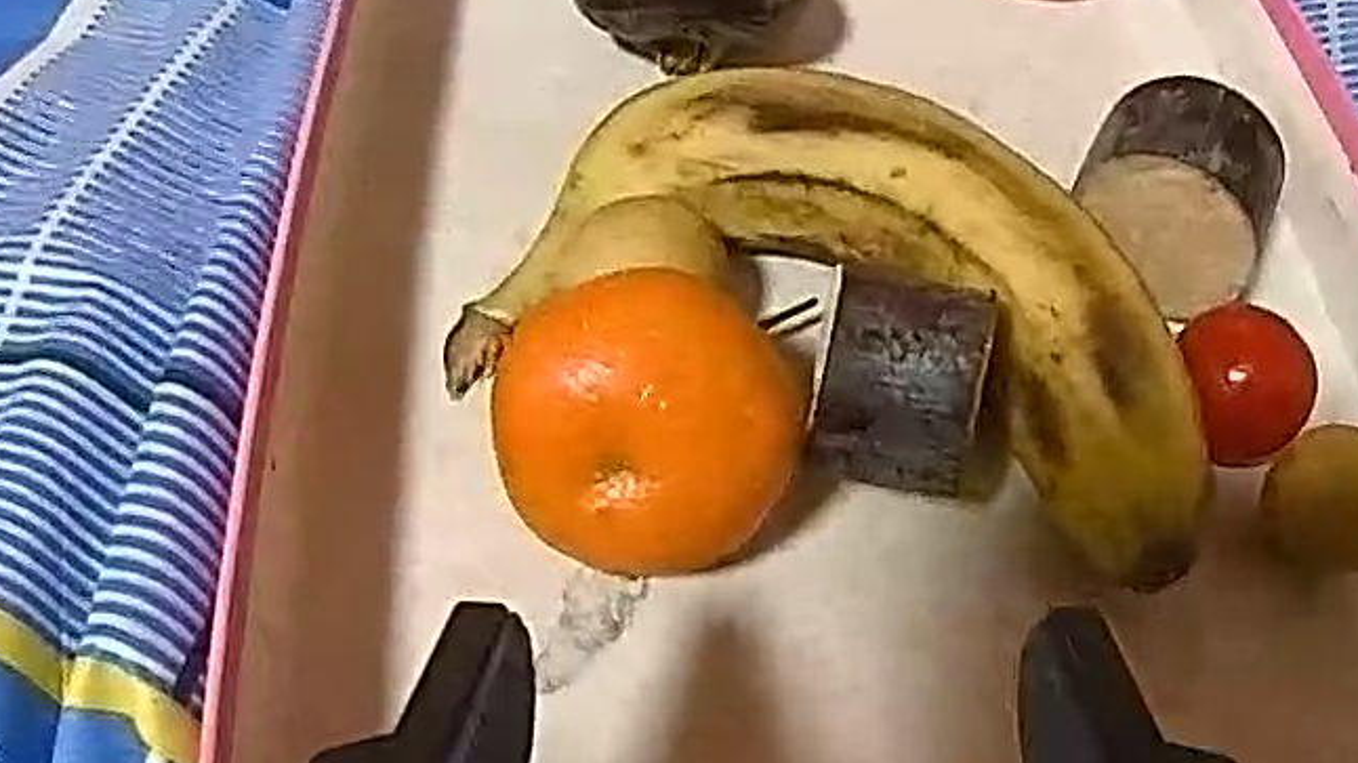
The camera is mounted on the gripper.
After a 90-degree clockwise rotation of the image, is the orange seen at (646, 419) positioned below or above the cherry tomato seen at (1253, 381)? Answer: above
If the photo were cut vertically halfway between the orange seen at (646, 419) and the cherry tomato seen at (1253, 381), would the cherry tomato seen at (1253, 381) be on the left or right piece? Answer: right
